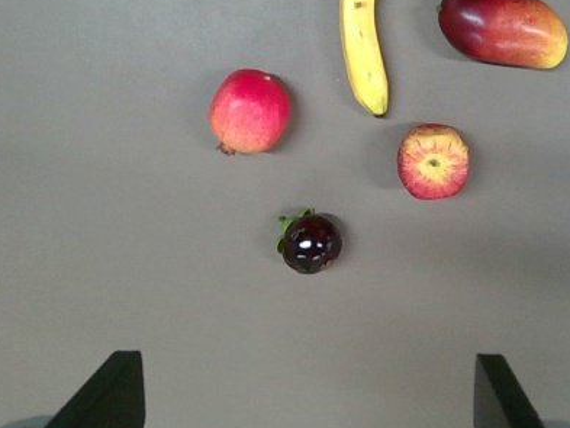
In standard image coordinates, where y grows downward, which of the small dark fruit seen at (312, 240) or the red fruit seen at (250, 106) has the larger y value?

the small dark fruit

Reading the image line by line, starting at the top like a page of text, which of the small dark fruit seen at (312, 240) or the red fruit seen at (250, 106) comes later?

the small dark fruit

